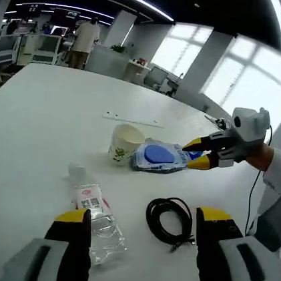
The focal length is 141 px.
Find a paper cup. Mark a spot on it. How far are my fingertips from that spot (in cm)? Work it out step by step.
Where the fingertips would meet: at (141, 202), depth ≈ 12.4 cm
Paper cup: at (123, 143), depth ≈ 28.5 cm
Forward = object depth - fingertip depth = 28.5 - 12.4 = 16.1 cm
Right of the fingertips ≈ -3.8 cm
Down from the fingertips ≈ -6.1 cm
Total distance = √(forward² + right² + down²) = √(16.1² + (-3.8)² + (-6.1)²) = 17.6 cm
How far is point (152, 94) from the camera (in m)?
1.04
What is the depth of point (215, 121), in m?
1.59
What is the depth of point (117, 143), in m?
0.29
